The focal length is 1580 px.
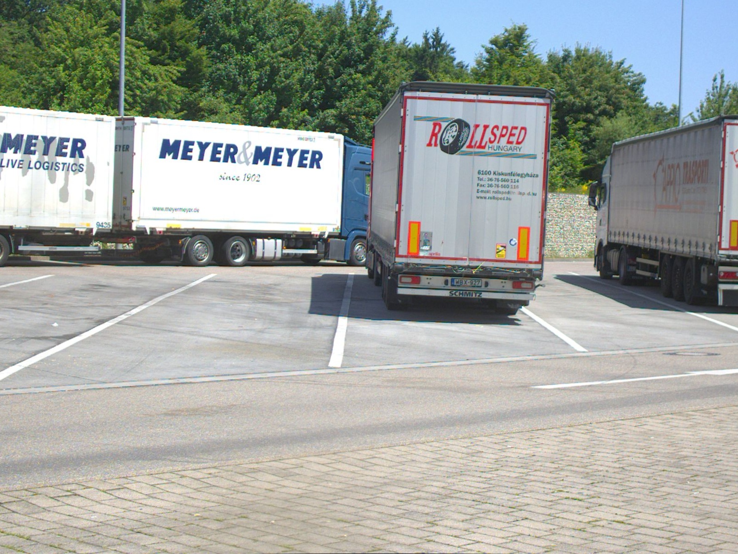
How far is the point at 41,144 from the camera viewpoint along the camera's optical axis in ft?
132

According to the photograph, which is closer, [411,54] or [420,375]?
[420,375]

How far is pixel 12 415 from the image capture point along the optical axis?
13299 millimetres

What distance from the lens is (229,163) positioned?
147ft

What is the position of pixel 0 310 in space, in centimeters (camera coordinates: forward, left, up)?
(2525, 588, -54)

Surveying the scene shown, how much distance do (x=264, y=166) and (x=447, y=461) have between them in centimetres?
3616

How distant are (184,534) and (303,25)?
178ft

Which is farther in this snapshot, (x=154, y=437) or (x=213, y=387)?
(x=213, y=387)

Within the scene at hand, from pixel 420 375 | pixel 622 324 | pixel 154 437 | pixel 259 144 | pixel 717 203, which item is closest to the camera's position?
pixel 154 437

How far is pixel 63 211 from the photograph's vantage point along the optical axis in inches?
1609

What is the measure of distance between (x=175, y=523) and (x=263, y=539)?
22.4 inches

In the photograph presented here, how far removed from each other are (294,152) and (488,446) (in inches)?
1433

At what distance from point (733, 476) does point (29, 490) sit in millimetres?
4206

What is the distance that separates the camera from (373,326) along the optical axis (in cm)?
2582

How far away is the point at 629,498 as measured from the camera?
29.1ft

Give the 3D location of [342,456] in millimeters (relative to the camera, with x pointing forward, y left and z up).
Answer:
(9782, 167, -1103)

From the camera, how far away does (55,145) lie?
133 feet

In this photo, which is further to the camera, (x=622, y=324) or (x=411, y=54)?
(x=411, y=54)

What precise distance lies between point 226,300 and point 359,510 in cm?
2161

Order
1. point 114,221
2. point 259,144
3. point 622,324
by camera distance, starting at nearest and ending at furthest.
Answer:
point 622,324
point 114,221
point 259,144

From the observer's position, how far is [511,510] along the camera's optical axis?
27.3 feet

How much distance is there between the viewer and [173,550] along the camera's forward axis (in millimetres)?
7049

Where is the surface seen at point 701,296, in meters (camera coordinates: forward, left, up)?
(34.87, -7.33, -0.42)
